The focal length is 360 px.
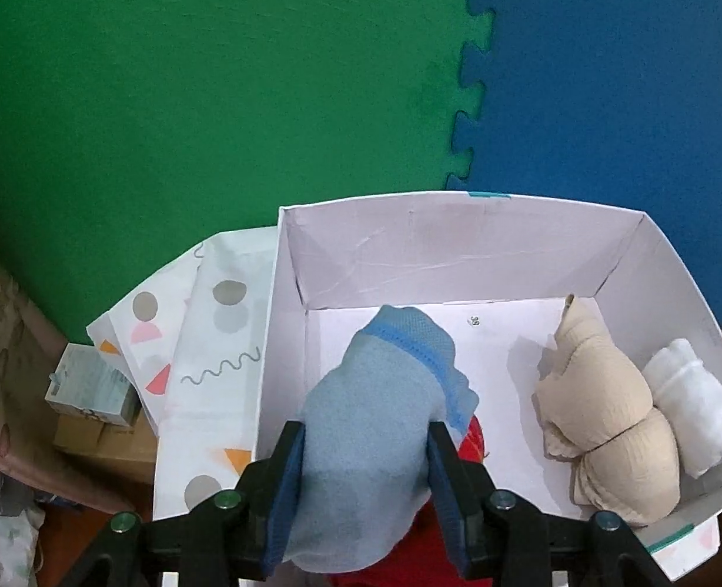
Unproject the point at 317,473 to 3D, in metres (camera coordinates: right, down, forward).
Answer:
(-0.013, 0.053, 0.098)

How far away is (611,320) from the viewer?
0.960 feet

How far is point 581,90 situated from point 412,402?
1.199 ft

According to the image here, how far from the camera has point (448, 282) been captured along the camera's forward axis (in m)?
0.291

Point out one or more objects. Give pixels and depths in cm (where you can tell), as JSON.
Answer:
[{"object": "white roll", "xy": [692, 404]}, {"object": "rolled light blue underwear", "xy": [370, 446], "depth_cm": 9.9}, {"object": "beige roll", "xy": [605, 422], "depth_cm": 17.3}, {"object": "white cardboard box", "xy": [463, 234], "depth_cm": 25.5}, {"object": "red garment", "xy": [417, 569]}]

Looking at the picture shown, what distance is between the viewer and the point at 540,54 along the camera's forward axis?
0.845 ft

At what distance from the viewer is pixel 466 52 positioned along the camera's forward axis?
26.8 cm

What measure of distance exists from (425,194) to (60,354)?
66.3 cm

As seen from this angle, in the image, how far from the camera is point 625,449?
0.157m

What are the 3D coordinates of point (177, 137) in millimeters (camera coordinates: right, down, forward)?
(-189, -167, 317)

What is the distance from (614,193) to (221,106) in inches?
18.04

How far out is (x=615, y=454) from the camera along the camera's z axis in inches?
6.39

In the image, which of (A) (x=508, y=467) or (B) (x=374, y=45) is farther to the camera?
(B) (x=374, y=45)

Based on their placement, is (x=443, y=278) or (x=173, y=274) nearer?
(x=443, y=278)

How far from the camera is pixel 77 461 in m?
0.434

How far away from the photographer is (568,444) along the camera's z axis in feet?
0.669

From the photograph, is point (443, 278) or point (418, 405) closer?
point (418, 405)

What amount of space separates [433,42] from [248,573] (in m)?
0.365
